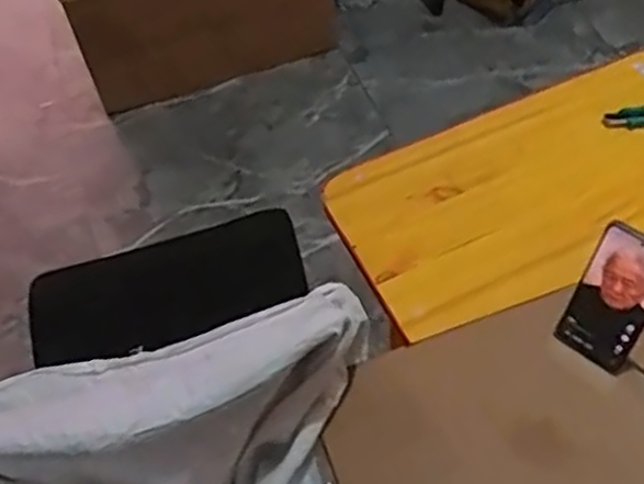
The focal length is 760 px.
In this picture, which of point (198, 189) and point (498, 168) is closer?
point (498, 168)

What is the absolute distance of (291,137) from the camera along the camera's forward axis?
2.075 meters

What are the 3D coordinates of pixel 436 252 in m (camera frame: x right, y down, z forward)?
(0.145, 0.013, 0.969)

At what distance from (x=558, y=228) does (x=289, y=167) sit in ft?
3.931

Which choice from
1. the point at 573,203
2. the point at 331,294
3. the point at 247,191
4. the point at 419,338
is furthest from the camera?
the point at 247,191

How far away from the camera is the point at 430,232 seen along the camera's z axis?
38.89 inches

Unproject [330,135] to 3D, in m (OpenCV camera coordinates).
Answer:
(0.025, -0.296, 2.094)

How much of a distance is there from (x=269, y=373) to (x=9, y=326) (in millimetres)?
1292

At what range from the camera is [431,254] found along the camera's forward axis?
0.968 meters

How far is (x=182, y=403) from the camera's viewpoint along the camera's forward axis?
675mm

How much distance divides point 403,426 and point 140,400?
286 mm

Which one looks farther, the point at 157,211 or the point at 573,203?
the point at 157,211

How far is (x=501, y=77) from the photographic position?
6.800ft

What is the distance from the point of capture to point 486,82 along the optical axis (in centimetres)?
206.3

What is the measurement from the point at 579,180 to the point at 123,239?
126.8cm

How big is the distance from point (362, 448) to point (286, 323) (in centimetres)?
18.4

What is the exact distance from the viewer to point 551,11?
7.320ft

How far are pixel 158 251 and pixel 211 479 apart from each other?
0.576 m

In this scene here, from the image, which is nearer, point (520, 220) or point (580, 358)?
point (580, 358)

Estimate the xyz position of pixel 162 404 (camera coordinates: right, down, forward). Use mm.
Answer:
(-138, 140, 675)

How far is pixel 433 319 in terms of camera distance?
916mm

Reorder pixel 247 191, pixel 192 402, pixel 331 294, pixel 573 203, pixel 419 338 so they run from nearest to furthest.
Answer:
pixel 192 402, pixel 331 294, pixel 419 338, pixel 573 203, pixel 247 191

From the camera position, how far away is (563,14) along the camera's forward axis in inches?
88.26
